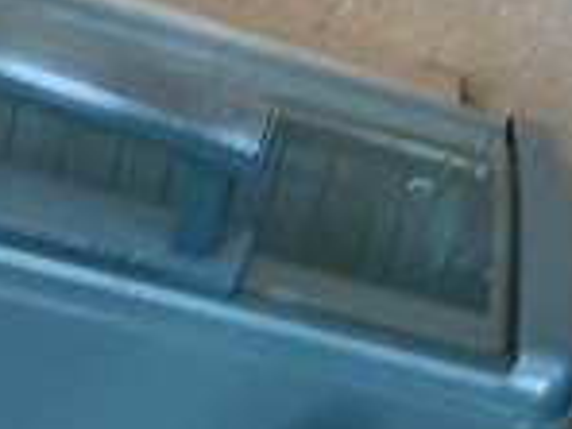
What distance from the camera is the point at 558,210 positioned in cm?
37.8

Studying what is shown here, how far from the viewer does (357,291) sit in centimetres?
32.6

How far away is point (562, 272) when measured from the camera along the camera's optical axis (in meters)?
0.35

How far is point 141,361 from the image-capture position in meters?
0.32

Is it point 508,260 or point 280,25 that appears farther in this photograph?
point 280,25

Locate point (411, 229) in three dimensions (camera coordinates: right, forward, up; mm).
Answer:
(45, 422, -6)

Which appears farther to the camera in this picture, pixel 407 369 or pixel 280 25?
pixel 280 25

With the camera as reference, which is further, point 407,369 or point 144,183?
point 144,183

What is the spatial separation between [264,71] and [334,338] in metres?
0.17

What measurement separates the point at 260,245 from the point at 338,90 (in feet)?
0.23

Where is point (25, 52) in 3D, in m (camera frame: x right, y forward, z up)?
(-0.061, 0.291, 0.038)

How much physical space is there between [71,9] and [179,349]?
192 mm

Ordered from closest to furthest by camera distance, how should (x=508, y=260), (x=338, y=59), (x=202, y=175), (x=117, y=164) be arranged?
(x=202, y=175), (x=508, y=260), (x=117, y=164), (x=338, y=59)

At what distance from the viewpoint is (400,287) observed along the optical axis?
0.43m

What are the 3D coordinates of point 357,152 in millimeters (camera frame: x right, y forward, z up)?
(25, 415, 22)

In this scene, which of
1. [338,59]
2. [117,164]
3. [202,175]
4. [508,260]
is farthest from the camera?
[338,59]

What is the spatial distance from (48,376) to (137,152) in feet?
0.41

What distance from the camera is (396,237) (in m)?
0.42

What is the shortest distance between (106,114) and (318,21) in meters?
0.26

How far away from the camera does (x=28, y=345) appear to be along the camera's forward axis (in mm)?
321

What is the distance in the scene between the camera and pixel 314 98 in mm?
455

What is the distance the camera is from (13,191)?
32.5cm

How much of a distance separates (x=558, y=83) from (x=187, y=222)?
271 mm
